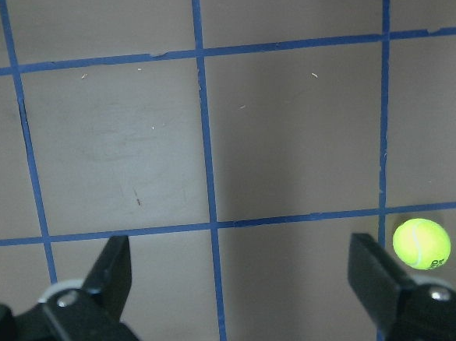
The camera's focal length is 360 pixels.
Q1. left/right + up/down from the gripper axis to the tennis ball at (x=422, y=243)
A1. Move the gripper 25.0 cm to the right and 13.8 cm down.

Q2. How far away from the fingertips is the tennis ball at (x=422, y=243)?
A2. My estimate: 40.6 cm.

